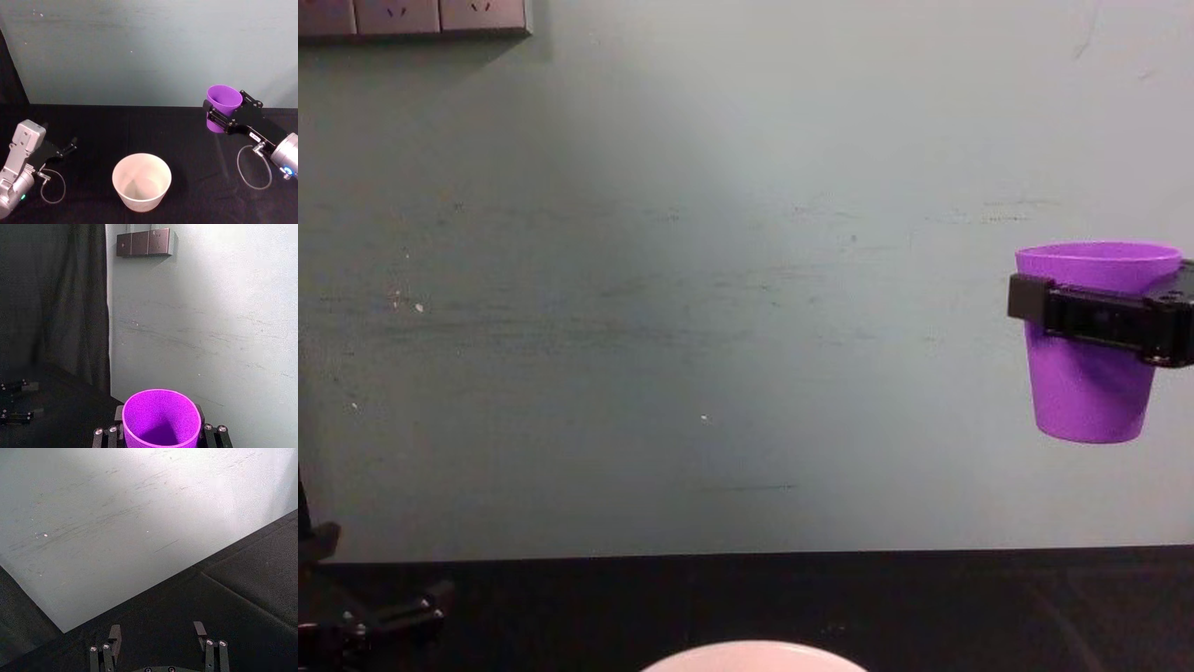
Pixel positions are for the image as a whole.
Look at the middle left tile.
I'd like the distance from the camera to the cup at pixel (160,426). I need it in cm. I'd say 16.3 cm.
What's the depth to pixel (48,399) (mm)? The depth is 627 mm.
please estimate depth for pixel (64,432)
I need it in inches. 19.8 in.
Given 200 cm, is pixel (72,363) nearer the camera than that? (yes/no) yes
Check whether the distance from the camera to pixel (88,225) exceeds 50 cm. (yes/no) yes
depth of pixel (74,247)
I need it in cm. Around 88.7 cm.
